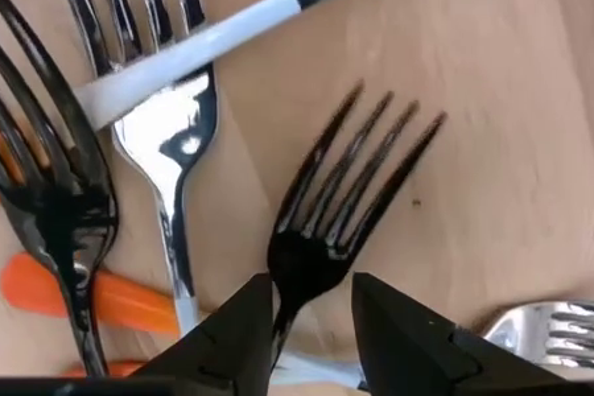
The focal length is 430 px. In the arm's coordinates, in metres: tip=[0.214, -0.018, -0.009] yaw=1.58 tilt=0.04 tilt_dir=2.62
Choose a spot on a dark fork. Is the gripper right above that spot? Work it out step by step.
Dark fork: at (312, 258)
Going straight down, the gripper lands at: (319, 287)
Error right in the image ~ -0.002 m
Error up in the image ~ 0.009 m
Image right, in the arm's axes = (cos(yaw), sin(yaw)) = (cos(1.58), sin(1.58)) = (-0.009, 1.000)
Image up, in the arm's axes = (-sin(yaw), cos(yaw)) = (-1.000, -0.009)
Move = error right * image right + error up * image up = -0.002 * (-0.009, 1.000) + 0.009 * (-1.000, -0.009) = (-0.009, -0.002) m
New position = tip + move = (0.214, -0.018) + (-0.009, -0.002) = (0.205, -0.020) m
Length of the move = sqrt((-0.009)**2 + (-0.002)**2) = 0.009 m
Lined up (within 0.02 m)? 0.009 < 0.02, so yes
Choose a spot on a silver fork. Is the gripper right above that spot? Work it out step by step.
Silver fork: at (165, 120)
Going straight down, the gripper lands at: (319, 287)
Error right in the image ~ -0.035 m
Error up in the image ~ 0.042 m
Image right, in the arm's axes = (cos(yaw), sin(yaw)) = (cos(1.58), sin(1.58)) = (-0.009, 1.000)
Image up, in the arm's axes = (-sin(yaw), cos(yaw)) = (-1.000, -0.009)
Move = error right * image right + error up * image up = -0.035 * (-0.009, 1.000) + 0.042 * (-1.000, -0.009) = (-0.042, -0.035) m
New position = tip + move = (0.214, -0.018) + (-0.042, -0.035) = (0.172, -0.053) m
Length of the move = sqrt((-0.042)**2 + (-0.035)**2) = 0.055 m
Lined up (within 0.02 m)? 0.055 >= 0.02, so no
